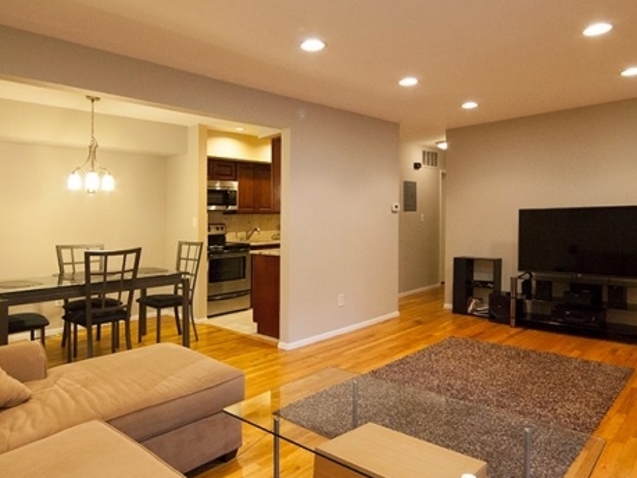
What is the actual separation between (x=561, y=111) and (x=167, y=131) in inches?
189

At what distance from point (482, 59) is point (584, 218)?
2.54 metres

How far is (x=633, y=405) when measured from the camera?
3.18 m

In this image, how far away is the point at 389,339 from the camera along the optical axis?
487cm

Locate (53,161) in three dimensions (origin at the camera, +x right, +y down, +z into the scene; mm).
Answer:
(-3016, -881, 5104)

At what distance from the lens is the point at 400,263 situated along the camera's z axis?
7.47 metres

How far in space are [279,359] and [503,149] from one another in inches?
155

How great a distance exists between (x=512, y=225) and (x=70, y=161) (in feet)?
17.9

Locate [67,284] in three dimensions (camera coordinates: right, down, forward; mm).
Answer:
(-2159, 382, 3889)

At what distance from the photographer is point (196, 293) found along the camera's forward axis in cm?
578

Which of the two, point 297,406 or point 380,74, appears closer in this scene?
point 297,406

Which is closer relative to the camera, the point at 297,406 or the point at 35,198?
the point at 297,406

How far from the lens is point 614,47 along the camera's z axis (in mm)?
3253

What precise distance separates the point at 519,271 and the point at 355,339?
7.27 ft

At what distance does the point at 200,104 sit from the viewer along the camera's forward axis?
371 centimetres

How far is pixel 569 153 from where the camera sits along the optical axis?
5359mm

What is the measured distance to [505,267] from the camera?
19.4ft

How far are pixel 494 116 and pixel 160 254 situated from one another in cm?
467

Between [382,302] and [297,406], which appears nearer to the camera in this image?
[297,406]

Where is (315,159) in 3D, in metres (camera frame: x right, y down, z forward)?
(-0.03, -0.84, 4.75)

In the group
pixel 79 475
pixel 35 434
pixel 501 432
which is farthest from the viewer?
pixel 501 432

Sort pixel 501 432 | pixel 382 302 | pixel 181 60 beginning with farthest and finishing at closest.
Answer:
pixel 382 302 > pixel 181 60 > pixel 501 432

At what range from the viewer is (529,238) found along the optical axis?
535cm
